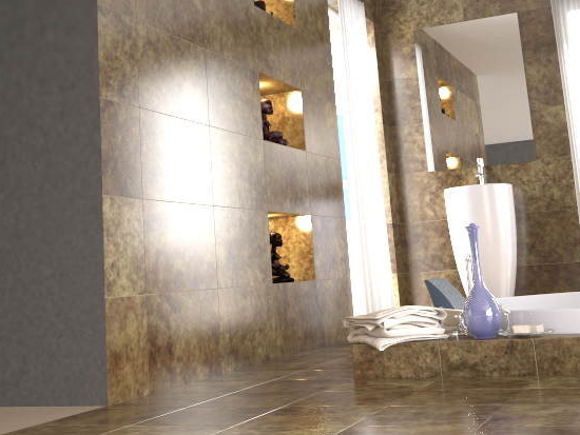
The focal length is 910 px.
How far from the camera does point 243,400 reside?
3105 millimetres

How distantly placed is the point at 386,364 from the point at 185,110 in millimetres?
1332

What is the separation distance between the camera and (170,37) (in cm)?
379

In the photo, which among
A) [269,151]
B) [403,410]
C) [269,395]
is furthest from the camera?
[269,151]

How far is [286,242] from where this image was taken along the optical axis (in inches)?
204

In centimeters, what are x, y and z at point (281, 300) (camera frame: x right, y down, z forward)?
(-5, 40, 464)

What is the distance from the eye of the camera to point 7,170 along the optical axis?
342cm

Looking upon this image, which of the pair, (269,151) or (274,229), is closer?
(269,151)

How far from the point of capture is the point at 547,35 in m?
6.39

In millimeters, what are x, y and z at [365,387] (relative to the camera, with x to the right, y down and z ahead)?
(257, 571, 3256)

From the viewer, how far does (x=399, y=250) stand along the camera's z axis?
6685 mm

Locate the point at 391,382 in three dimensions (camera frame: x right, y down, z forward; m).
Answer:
(0.35, 0.57, 3.33)

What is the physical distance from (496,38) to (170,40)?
3432 mm

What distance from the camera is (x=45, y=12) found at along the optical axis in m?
3.39

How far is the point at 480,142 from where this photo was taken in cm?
656

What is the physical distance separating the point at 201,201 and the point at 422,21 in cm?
342

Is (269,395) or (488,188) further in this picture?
(488,188)

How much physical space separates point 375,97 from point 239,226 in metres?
2.70

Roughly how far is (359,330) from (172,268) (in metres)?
0.77

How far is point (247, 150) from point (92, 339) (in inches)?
58.0

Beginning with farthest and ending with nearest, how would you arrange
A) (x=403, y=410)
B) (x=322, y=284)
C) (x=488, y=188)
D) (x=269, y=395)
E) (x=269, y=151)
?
(x=488, y=188) → (x=322, y=284) → (x=269, y=151) → (x=269, y=395) → (x=403, y=410)

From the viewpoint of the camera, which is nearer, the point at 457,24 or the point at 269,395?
the point at 269,395

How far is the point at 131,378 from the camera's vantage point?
3349 mm
